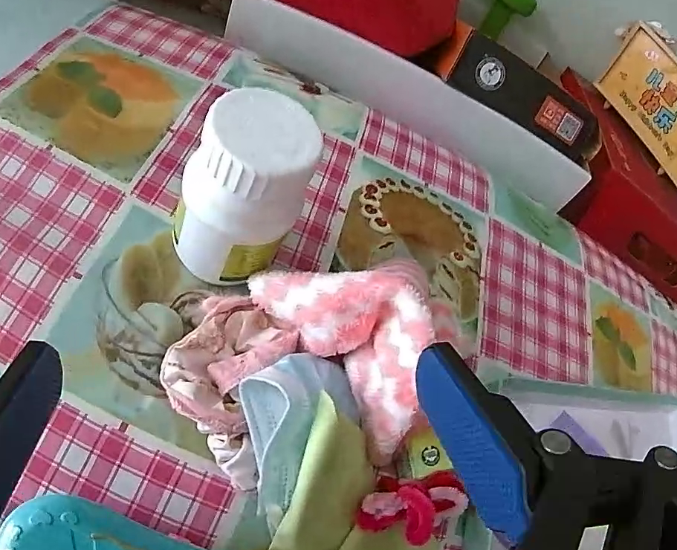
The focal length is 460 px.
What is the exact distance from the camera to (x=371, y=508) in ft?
0.63

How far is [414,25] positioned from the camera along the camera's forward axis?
35.4 cm

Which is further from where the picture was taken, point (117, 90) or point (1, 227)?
point (117, 90)

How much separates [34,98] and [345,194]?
22.6 cm

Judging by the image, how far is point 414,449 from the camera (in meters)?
0.22

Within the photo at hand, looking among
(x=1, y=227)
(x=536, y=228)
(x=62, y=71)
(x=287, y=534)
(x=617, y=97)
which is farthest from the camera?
(x=617, y=97)

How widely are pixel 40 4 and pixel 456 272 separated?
1.340 feet

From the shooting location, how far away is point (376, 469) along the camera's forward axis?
22.3 cm

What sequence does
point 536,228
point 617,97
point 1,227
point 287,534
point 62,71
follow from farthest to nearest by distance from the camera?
point 617,97 > point 536,228 > point 62,71 > point 1,227 > point 287,534

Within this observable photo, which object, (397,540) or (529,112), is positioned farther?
(529,112)

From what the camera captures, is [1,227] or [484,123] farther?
[484,123]

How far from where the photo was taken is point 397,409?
186 mm

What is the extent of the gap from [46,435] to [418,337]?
17.1 centimetres

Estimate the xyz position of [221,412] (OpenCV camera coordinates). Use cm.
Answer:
(-4.8, 6.0, 18.6)

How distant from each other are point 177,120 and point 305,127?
0.14 metres

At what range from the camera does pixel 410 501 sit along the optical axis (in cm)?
18.7

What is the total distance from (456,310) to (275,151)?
0.601ft

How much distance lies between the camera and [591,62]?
23.33 inches

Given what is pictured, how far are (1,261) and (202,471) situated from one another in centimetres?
14.9

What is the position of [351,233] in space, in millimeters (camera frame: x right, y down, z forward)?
(9, -27, 299)

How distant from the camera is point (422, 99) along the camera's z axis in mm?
399

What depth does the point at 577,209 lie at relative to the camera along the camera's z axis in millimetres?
496

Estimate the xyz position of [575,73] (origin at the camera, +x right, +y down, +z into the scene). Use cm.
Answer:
(38.1, -28.4, 58.4)
